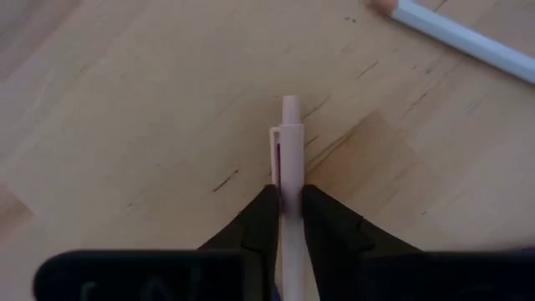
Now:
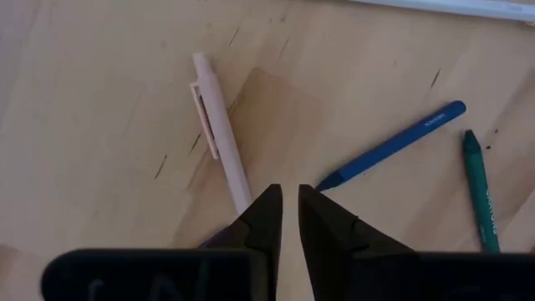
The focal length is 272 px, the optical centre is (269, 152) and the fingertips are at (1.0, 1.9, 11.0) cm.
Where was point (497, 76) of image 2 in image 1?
out of view
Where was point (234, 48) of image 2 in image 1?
[363, 82]
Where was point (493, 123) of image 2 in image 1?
out of view
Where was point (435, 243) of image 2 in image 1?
out of view
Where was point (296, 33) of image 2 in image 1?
[438, 90]
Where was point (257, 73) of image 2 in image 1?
[374, 119]
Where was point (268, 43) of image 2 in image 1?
[402, 91]
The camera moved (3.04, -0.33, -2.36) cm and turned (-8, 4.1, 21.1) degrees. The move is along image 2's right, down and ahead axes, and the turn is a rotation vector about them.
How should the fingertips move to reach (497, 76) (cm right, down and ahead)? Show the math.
Match in image 1: out of view, so can't triangulate
Depth ≈ 14.5 cm
Right of the camera ≈ 12.4 cm
Down from the camera ≈ -4.1 cm
From the fingertips = (right, down, depth) − fingertips = (12.4, -4.1, 14.5) − (1.0, 1.9, 11.0) = (11.4, -6.0, 3.5) cm
Between the fingers? no
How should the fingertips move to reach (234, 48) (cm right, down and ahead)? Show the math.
Match in image 1: (363, 82)
Lens distortion: small
Without the rotation = (363, 82) rotated by (8, -4.1, -21.1) degrees = (307, 15)
Disparity in x = 307 − 234 = 73 px
Pixels from centre = 307 − 269 = 38 px
Depth = (focal length × move right − pixels from centre × move ahead) / disparity = (272 × 3.04 − 38 × (-2.36)) / 73 = (826.88 − (-89.68)) / 73 = 916.56 / 73 = 12.6 cm
Right of the camera = (x − centre x) × depth / focal length = (234 − 269) × 12.6 / 272 = -1.6 cm
Down from the camera = (y − centre y) × depth / focal length = (48 − 152) × 12.6 / 272 = -4.8 cm
From the fingertips = (right, down, depth) − fingertips = (-1.6, -4.8, 12.6) − (1.0, 1.9, 11.0) = (-2.6, -6.7, 1.6) cm
Between the fingers? no
